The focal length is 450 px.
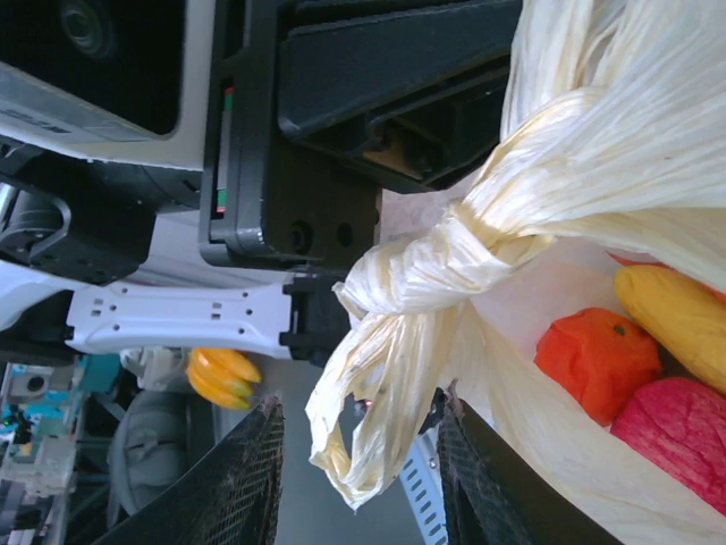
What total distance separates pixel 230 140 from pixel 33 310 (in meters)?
0.373

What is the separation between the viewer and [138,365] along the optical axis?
2.876 ft

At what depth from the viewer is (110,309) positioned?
39.3cm

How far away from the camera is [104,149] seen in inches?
3.76

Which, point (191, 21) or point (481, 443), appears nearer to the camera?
point (481, 443)

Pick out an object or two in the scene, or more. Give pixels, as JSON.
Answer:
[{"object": "knot", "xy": [453, 250]}]

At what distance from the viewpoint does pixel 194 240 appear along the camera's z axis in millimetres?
708

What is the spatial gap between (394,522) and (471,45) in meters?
0.481

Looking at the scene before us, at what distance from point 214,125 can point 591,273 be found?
0.325 metres

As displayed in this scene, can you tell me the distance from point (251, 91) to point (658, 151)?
8.1cm

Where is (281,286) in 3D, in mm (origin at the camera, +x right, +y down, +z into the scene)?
(-72, 16, 410)

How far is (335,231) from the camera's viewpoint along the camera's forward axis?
11.8 cm

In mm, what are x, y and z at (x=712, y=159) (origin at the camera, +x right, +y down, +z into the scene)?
(50, -16, 63)

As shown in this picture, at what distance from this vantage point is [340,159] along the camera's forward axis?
0.110 metres

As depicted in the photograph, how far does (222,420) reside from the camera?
0.897 metres

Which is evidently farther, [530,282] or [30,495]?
[30,495]

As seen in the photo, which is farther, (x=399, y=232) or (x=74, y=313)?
(x=399, y=232)

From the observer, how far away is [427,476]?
1.427ft
